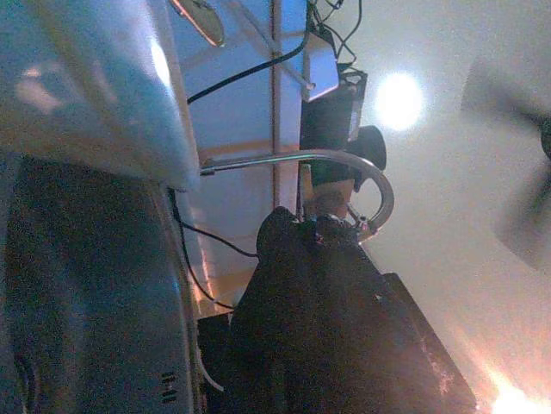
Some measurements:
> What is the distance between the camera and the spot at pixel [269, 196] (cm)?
63 cm
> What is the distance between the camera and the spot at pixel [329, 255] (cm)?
7 cm
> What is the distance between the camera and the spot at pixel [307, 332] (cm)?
6 cm
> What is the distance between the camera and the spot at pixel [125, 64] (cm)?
7 cm
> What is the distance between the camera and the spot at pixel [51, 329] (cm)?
44 cm
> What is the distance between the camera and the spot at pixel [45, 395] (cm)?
42 cm
